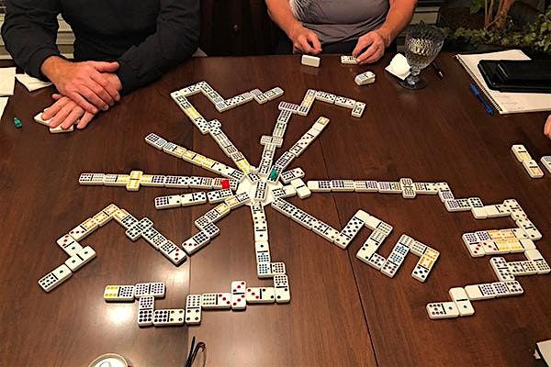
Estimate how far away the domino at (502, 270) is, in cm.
109.4
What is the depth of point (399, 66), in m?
1.647
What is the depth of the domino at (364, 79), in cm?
161.3
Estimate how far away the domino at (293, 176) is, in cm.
128.2
